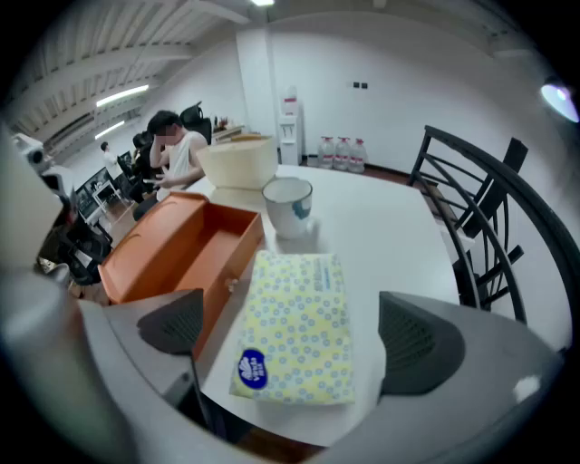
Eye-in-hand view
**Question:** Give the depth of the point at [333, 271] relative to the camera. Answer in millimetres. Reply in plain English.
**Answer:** In this image, the depth of the point at [333, 271] is roughly 181 millimetres.

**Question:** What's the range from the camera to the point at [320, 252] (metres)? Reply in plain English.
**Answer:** Looking through the camera, the point at [320, 252] is about 0.218 metres away.

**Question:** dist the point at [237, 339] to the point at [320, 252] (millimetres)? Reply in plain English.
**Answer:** The Euclidean distance from the point at [237, 339] to the point at [320, 252] measures 171 millimetres.

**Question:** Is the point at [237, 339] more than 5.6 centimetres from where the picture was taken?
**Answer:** yep

